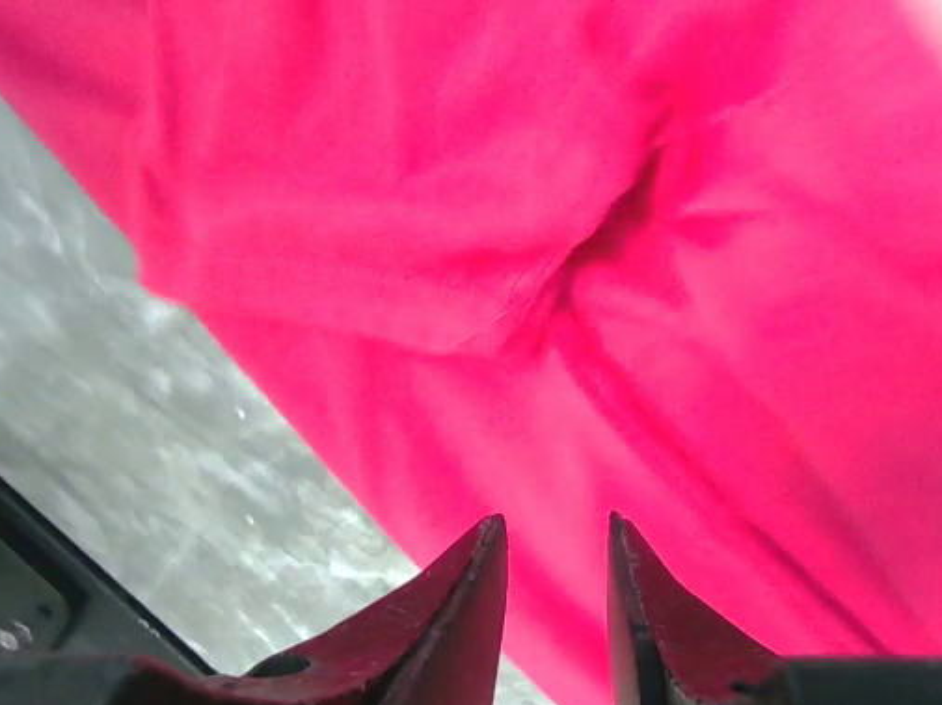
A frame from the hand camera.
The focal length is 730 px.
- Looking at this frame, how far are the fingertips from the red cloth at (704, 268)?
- About 0.09 m straight-line.
